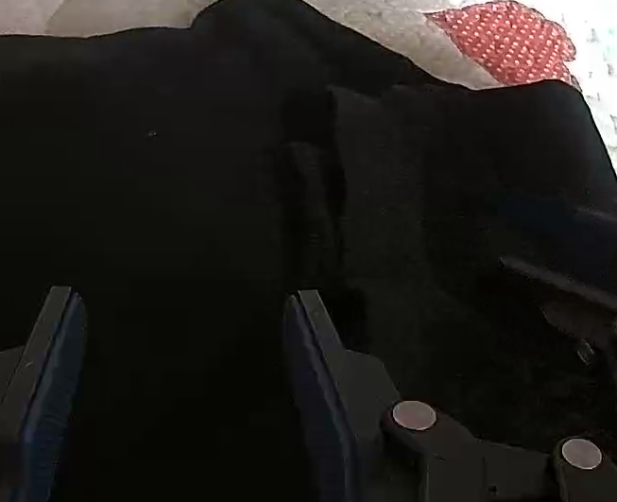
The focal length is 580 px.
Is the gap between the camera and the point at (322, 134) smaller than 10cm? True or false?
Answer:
False.
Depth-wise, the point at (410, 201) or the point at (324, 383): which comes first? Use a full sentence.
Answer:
Of the point at (410, 201) and the point at (324, 383), the one in front from the camera's view is the point at (324, 383).
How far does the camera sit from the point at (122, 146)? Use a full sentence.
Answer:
In camera coordinates, the point at (122, 146) has a depth of 16.9cm.
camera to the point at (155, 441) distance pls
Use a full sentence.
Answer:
From the lens, the point at (155, 441) is about 13.6cm away.
